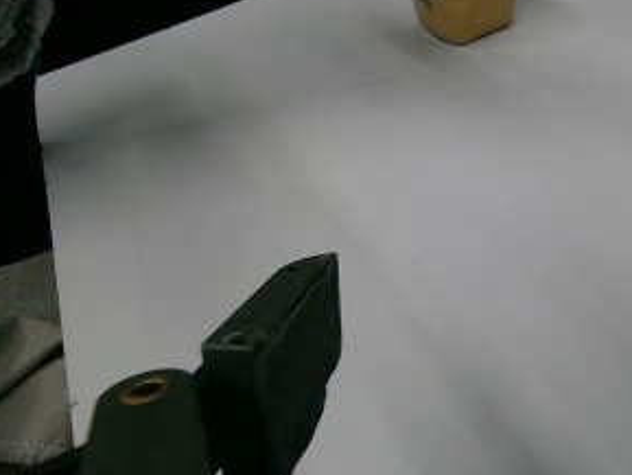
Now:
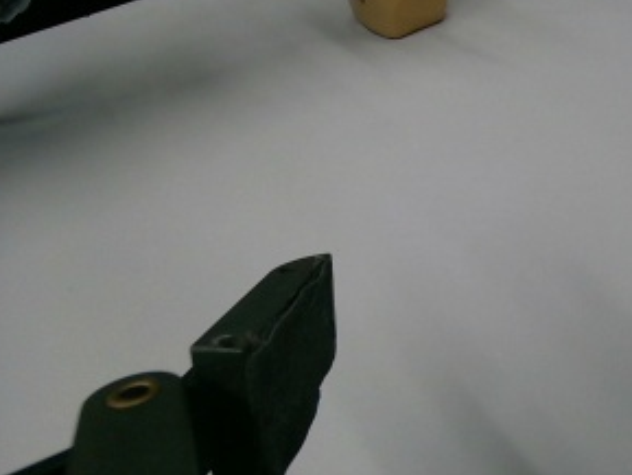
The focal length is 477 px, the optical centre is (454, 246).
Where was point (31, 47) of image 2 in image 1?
[118, 57]
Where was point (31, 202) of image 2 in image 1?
[118, 204]
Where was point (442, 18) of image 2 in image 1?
[508, 23]
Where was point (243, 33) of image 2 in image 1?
[310, 41]
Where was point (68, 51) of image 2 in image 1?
[150, 60]
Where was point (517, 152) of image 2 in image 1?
[589, 162]
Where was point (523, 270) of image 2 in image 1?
[600, 287]
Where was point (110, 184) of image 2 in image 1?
[188, 189]
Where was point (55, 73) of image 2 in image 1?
[138, 81]
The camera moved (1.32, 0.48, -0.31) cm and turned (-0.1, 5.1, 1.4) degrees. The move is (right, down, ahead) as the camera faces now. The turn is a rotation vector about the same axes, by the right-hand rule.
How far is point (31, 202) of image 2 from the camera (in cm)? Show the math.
Same point in image 1: (118, 204)
Lens distortion: small
Without the rotation = (118, 204) rotated by (0.1, -5.1, -1.4) degrees = (49, 209)
Disparity in x = 49 - 31 = 18 px
Pixels from centre = 49 - 454 = -405 px
Depth = (focal length * move right - pixels from centre * move ahead) / disparity = (477 * 1.32 - (-405) * (-0.31)) / 18 = (629.64 - 125.55) / 18 = 504.09 / 18 = 28.0 cm
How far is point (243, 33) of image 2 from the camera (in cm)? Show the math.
Same point in image 1: (310, 41)
Lens distortion: small
Without the rotation = (310, 41) rotated by (0.1, -5.1, -1.4) degrees = (257, 38)
Disparity in x = 257 - 243 = 14 px
Pixels from centre = 257 - 454 = -197 px
Depth = (focal length * move right - pixels from centre * move ahead) / disparity = (477 * 1.32 - (-197) * (-0.31)) / 14 = (629.64 - 61.07) / 14 = 568.57 / 14 = 40.6 cm
